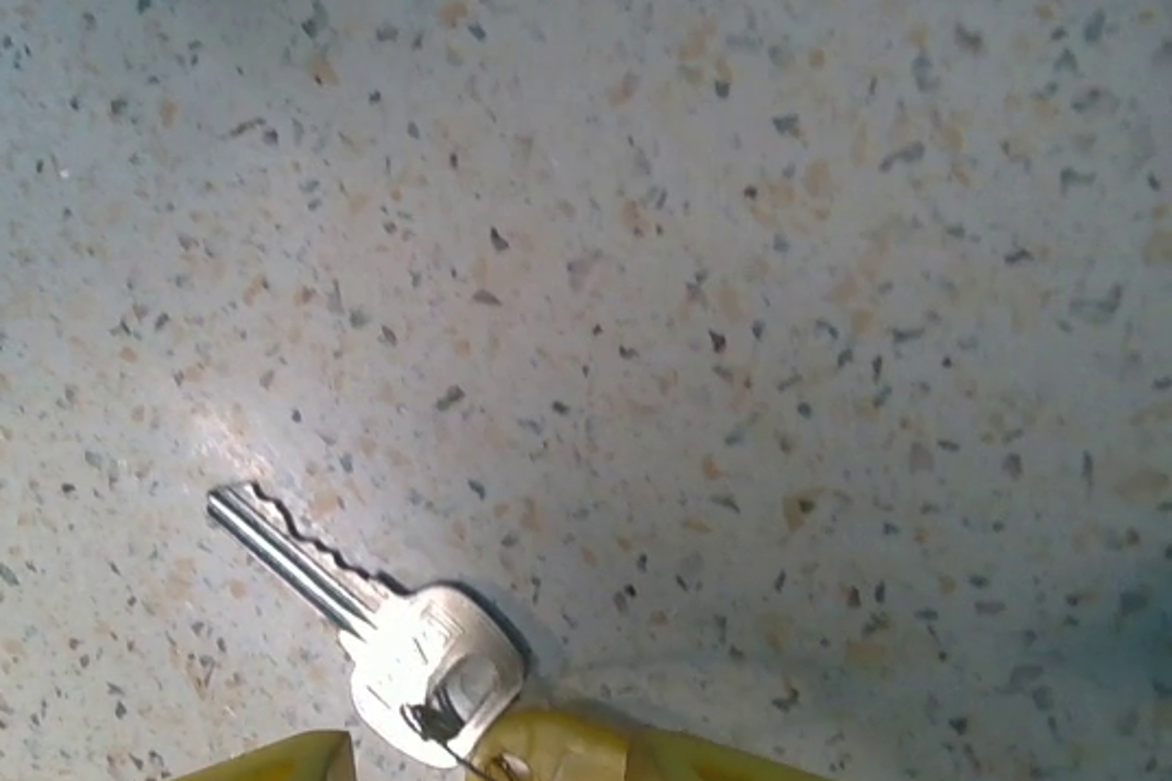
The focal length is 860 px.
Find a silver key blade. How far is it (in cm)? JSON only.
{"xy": [252, 518], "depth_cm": 12.6}
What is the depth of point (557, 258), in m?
0.111
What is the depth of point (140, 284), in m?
0.127
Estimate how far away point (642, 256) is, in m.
0.108
